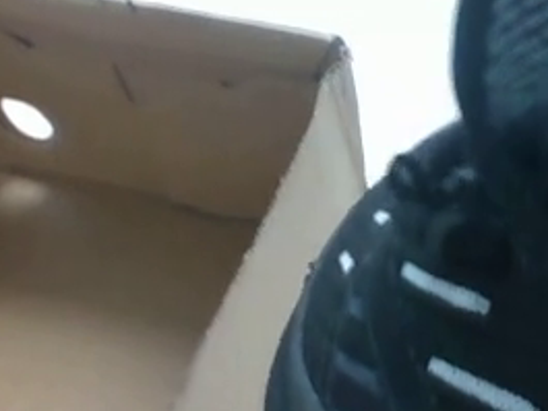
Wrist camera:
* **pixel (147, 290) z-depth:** 55.5 centimetres
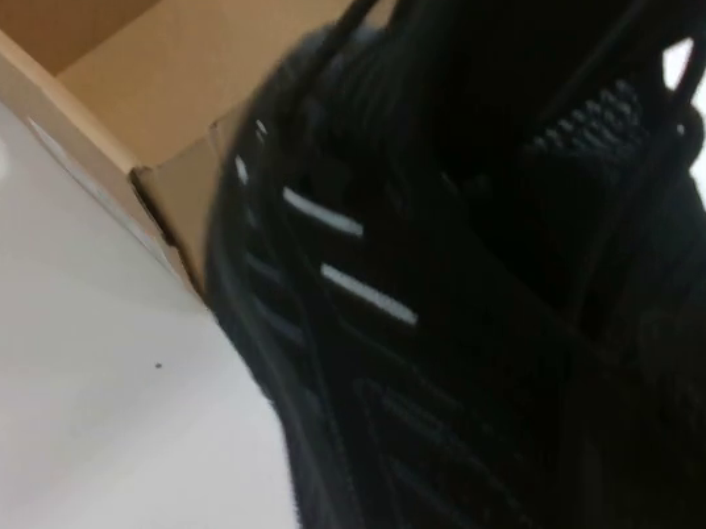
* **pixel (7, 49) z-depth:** 33.5 centimetres
